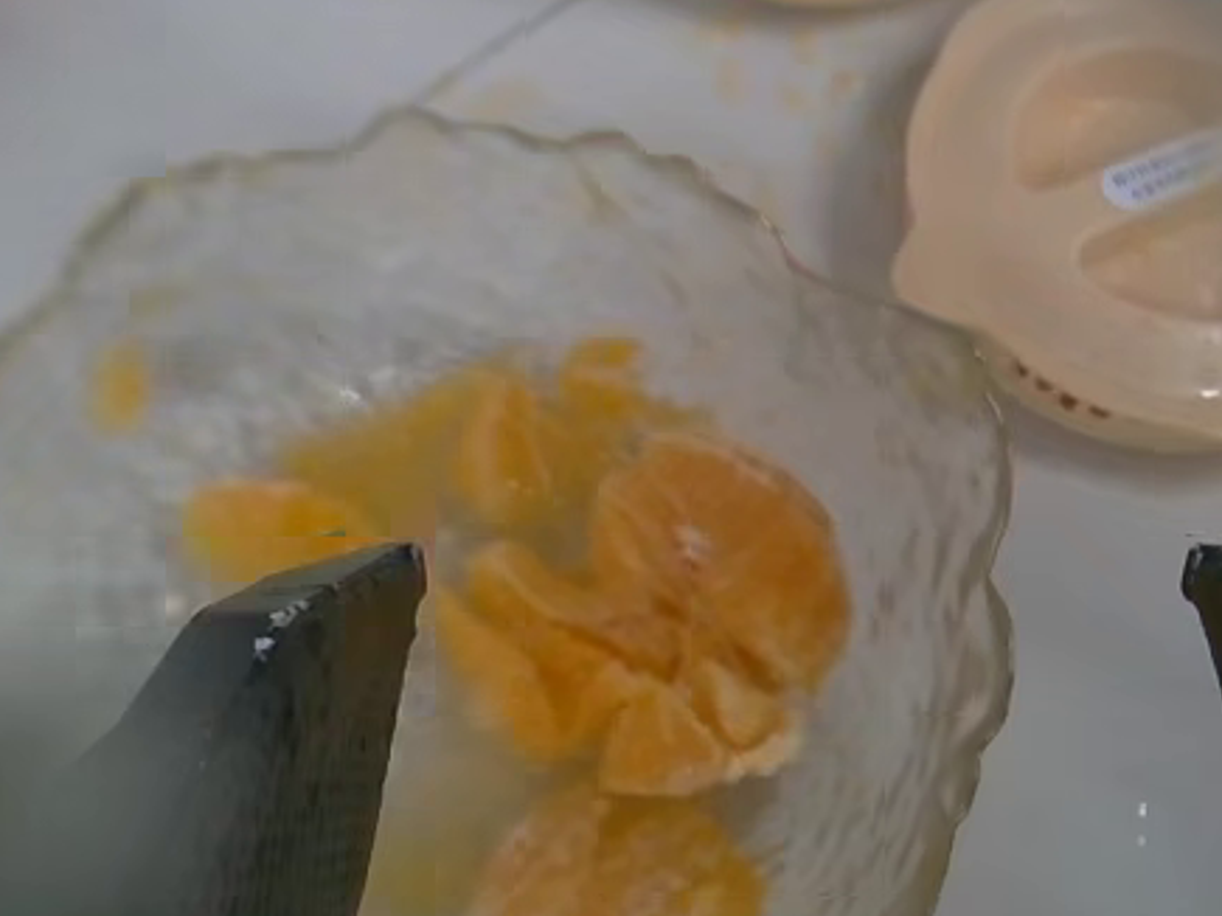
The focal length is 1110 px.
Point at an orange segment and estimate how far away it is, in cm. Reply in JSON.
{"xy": [245, 526], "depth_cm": 21.2}
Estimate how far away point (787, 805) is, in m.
0.207
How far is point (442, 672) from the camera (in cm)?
21.2
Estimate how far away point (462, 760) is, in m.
0.203
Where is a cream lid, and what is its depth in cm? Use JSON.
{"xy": [1139, 203], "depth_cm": 24.9}
